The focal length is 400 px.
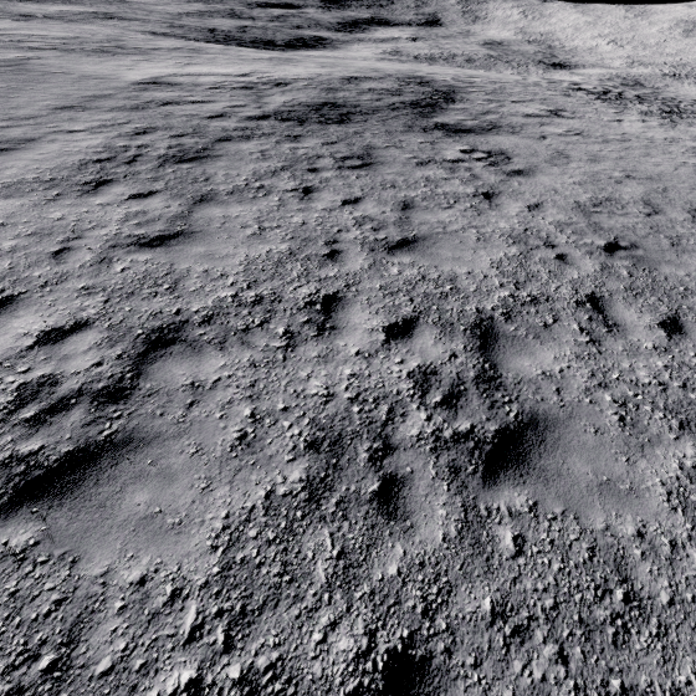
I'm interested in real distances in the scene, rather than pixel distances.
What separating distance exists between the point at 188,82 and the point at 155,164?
982 centimetres

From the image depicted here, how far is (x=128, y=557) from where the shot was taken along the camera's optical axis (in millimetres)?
2940

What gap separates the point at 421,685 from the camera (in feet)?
8.74

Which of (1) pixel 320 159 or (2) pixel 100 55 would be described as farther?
(2) pixel 100 55

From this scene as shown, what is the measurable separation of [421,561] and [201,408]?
2.46 metres

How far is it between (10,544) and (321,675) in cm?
247

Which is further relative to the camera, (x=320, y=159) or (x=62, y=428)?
(x=320, y=159)

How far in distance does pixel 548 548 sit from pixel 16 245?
25.5 ft

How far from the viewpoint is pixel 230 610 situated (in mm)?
2799

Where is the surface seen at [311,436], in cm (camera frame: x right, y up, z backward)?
(-37, -87, -389)

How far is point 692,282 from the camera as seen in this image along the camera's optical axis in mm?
7112

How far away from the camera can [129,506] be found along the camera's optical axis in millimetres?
3201

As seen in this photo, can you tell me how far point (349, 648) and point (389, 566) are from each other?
0.62 meters

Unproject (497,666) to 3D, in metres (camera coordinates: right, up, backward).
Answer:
(1.02, -2.18, -2.79)

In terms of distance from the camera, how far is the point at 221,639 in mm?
2678

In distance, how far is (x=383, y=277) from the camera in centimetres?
615

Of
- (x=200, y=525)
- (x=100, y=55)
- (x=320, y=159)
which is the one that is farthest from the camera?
(x=100, y=55)

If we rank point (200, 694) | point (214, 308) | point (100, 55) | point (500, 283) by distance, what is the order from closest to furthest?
point (200, 694), point (214, 308), point (500, 283), point (100, 55)

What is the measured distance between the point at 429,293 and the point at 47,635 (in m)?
5.39

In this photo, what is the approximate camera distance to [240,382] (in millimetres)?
4290

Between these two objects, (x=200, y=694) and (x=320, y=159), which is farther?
(x=320, y=159)

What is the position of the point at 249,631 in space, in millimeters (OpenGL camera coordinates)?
(-686, -1955, -2729)

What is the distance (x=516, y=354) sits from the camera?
16.9ft
